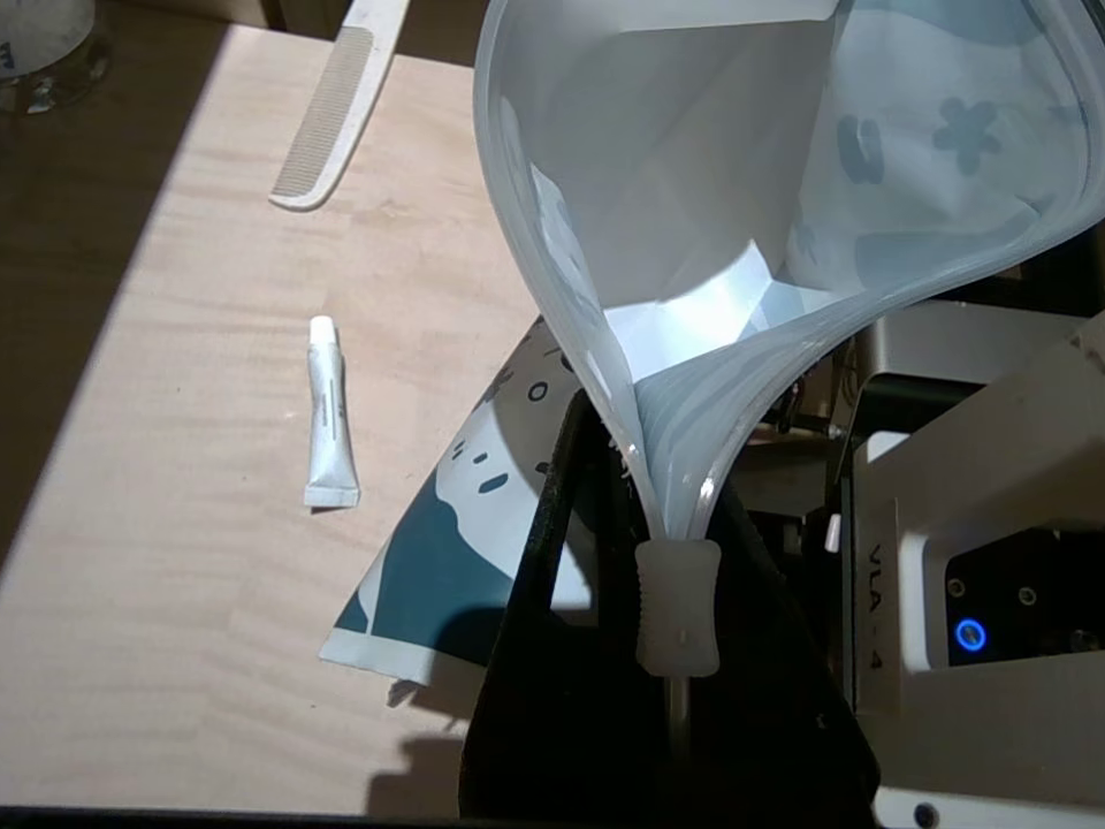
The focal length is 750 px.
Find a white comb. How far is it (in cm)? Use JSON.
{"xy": [356, 70], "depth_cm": 33.4}
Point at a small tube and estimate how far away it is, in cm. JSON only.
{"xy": [329, 476], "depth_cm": 26.3}
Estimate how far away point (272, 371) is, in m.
0.284
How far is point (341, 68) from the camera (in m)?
0.334
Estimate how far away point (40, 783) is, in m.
0.231
